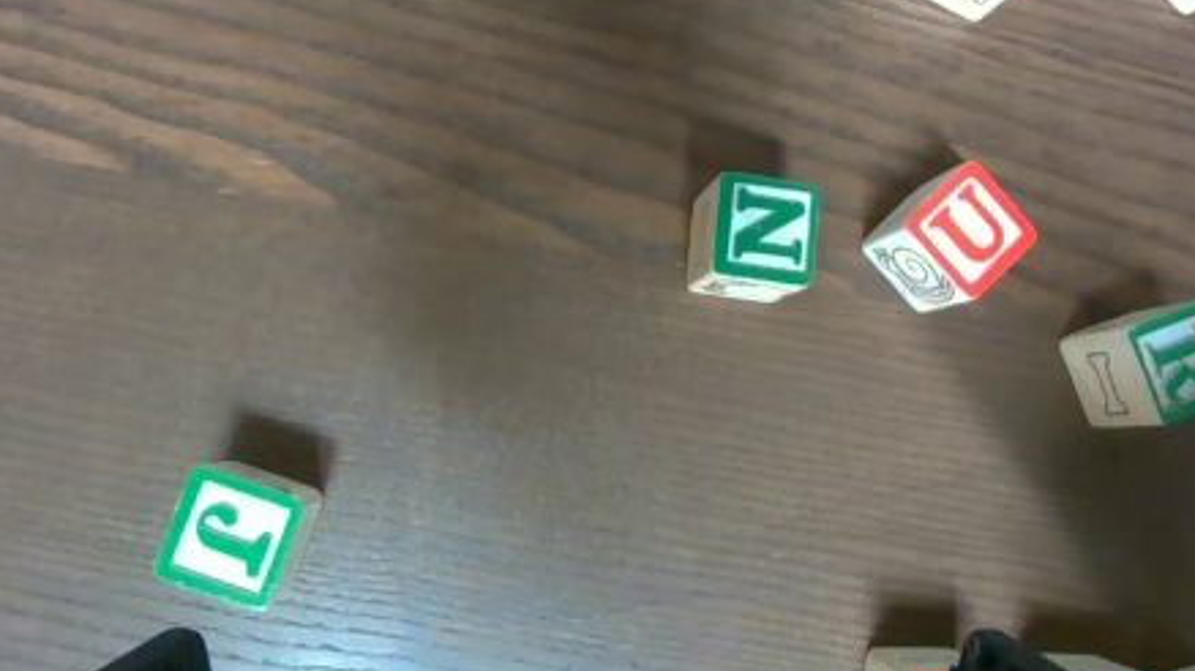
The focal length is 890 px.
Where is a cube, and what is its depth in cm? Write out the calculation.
Pixel: (759, 214)
Edge pixels: (690, 232), (815, 244)
Size in pixels = sqrt((815 - 690)**2 + (244 - 232)**2) = 126 px
Physical size ~ 3.5 cm
Distance from the camera = focal length * physical size / size in pixels = 890 * 3.5 / 126 = 24.7 cm
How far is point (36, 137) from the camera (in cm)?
25.3
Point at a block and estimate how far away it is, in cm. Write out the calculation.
Pixel: (953, 241)
Edge pixels: (912, 197), (991, 285)
Size in pixels = sqrt((991 - 912)**2 + (285 - 197)**2) = 118 px
Physical size ~ 3.3 cm
Distance from the camera = focal length * physical size / size in pixels = 890 * 3.3 / 118 = 24.9 cm
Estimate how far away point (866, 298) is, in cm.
27.7
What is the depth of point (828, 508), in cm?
27.2
